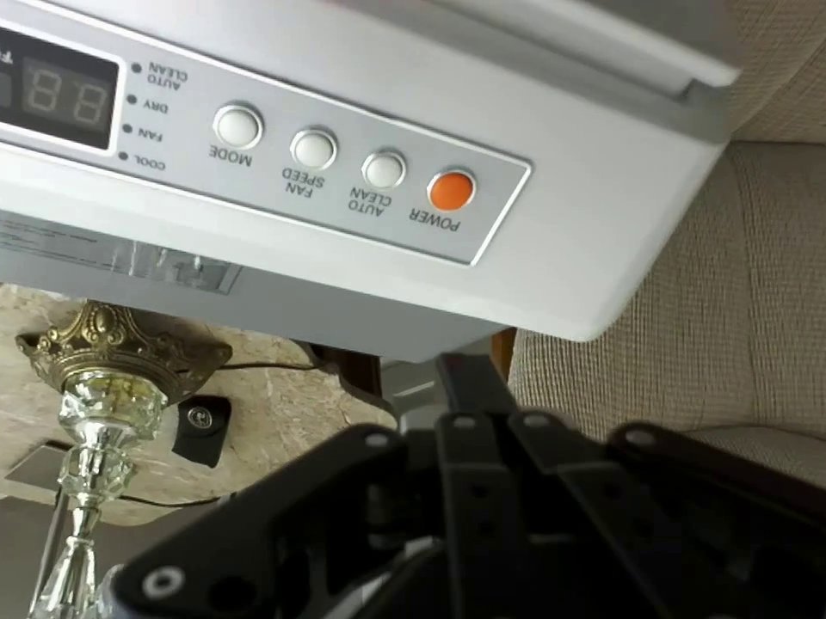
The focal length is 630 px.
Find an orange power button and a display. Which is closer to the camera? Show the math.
Orange power button: at (452, 191), depth ~ 22.5 cm
Display: at (46, 85), depth ~ 18.7 cm
Compare the depths: 18.7 < 22.5
Answer: display
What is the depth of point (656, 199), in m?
0.240
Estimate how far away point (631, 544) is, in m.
0.086
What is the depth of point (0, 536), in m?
1.222
